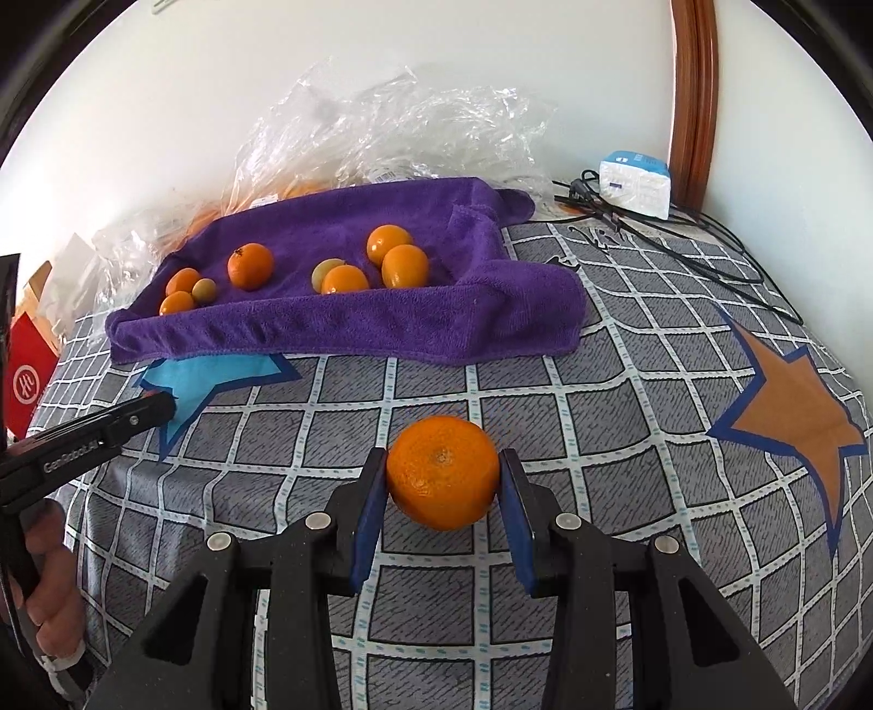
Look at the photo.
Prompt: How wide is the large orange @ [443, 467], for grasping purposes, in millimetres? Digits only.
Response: 37

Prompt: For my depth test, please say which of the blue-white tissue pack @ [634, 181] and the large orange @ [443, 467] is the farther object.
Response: blue-white tissue pack

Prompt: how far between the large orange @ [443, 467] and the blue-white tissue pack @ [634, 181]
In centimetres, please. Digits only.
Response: 38.4

